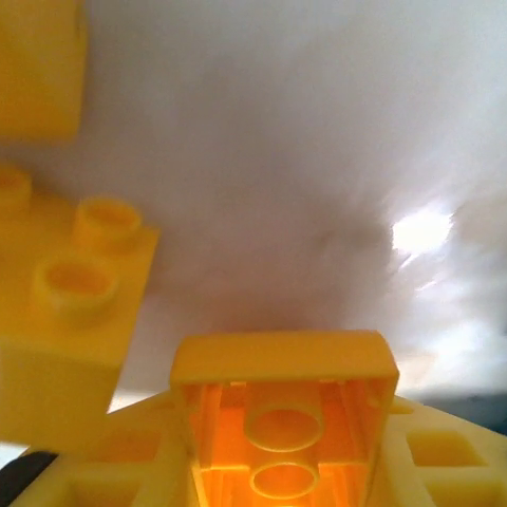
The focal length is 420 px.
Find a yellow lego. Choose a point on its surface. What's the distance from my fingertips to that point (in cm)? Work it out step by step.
Where the fingertips would meet: at (284, 408), depth ≈ 9.4 cm
Yellow lego: at (50, 274), depth ≈ 4.8 cm
Ahead = object depth - fingertip depth = 4.8 - 9.4 = -4.6 cm
Right of the fingertips ≈ -2.8 cm
Down from the fingertips ≈ -3.2 cm
Straight-line distance = √(ahead² + right² + down²) = √((-4.6)² + (-2.8)² + (-3.2)²) = 6.3 cm
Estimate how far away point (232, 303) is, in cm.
8.4
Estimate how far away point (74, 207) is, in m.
0.067
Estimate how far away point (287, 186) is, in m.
0.072
